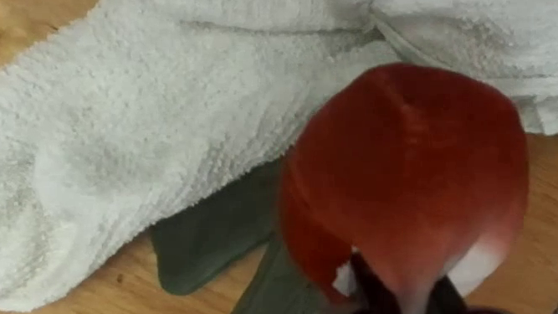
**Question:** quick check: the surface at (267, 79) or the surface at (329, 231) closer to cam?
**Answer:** the surface at (329, 231)

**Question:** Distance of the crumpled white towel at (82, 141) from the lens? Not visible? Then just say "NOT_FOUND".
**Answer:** 229 millimetres

